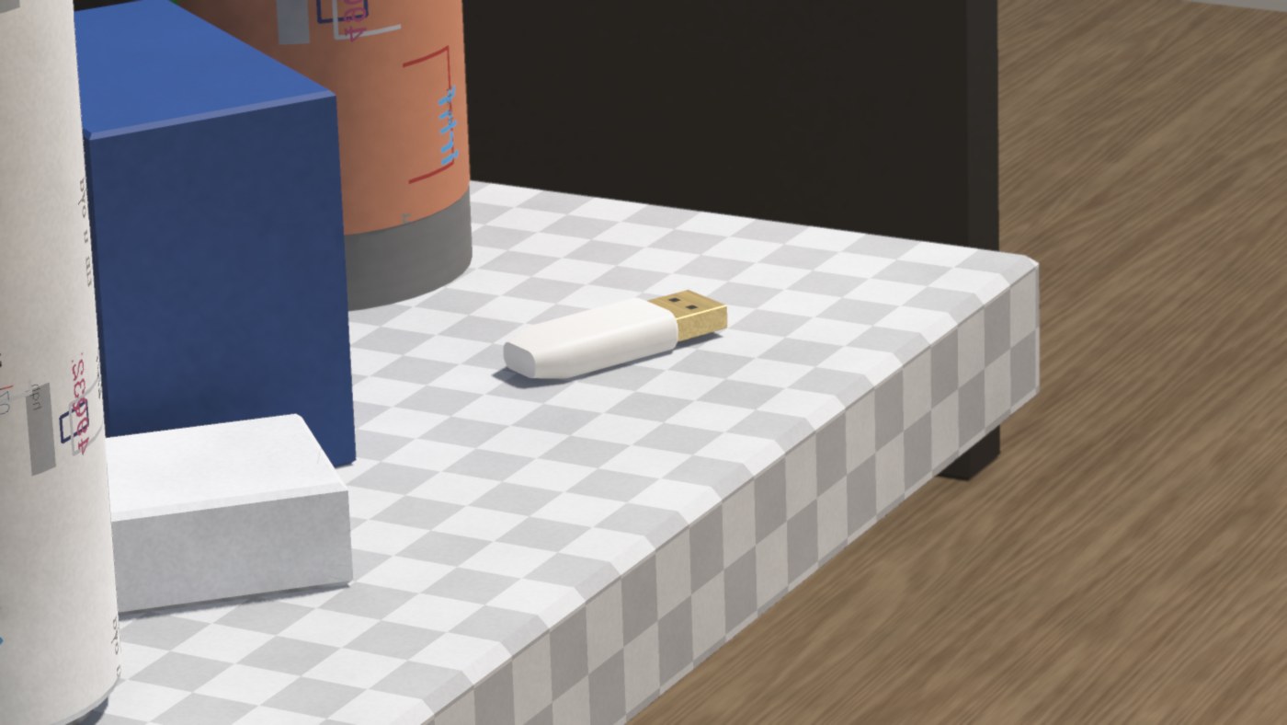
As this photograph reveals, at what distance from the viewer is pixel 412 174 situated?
0.880 metres

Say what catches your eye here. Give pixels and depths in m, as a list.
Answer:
- block [225, 514]: 0.746 m

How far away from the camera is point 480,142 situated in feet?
10.220

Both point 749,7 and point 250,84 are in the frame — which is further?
point 749,7

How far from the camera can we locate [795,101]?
299.2 cm

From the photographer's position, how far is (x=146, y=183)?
77.2cm

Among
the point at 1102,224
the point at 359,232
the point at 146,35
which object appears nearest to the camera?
the point at 146,35

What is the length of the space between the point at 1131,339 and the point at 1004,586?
45.0 centimetres

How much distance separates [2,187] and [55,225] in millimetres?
13

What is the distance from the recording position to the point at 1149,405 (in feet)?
10.316

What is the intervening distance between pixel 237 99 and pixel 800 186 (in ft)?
7.338

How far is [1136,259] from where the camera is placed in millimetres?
3426

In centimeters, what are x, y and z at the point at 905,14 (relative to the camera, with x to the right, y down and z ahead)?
(16.2, -21.6, 293.5)

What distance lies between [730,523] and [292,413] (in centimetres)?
7.6

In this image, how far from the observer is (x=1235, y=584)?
9.357 feet

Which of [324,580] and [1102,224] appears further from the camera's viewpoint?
[1102,224]

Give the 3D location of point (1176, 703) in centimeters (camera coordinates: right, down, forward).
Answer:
(30.3, 19.3, 269.1)

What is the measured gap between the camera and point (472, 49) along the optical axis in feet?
10.154
